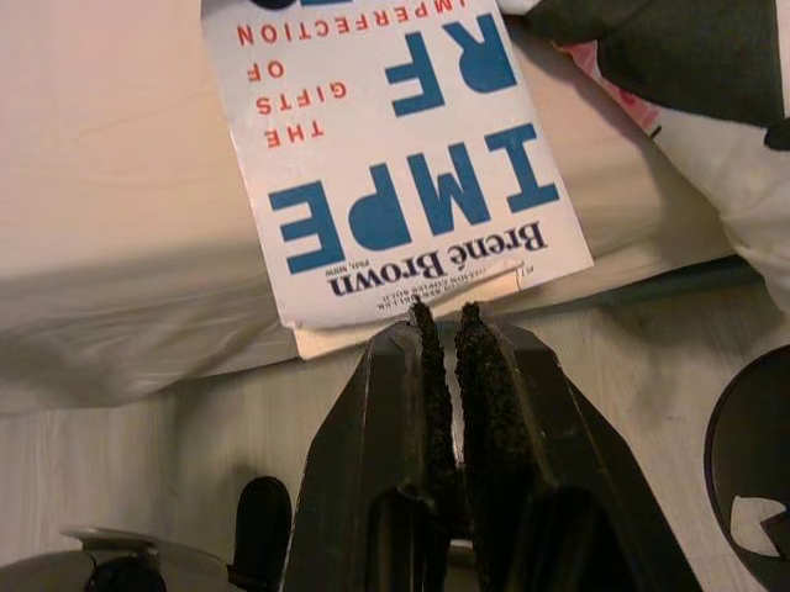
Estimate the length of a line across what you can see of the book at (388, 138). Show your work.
Real size: about 14.8 cm
Edge pixels: (243, 177), (531, 100)
Size in pixels = sqrt((531 - 243)^2 + (177 - 100)^2) = 298 px
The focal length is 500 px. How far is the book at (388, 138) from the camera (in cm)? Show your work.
Distance from the camera = focal length * real size / size in pixels = 500 * 14.8 / 298 = 24.8 cm
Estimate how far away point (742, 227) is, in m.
0.239
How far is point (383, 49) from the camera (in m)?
0.243
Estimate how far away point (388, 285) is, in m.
0.234
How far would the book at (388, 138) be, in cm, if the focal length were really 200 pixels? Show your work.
Distance from the camera = focal length * real size / size in pixels = 200 * 14.8 / 298 = 9.9 cm
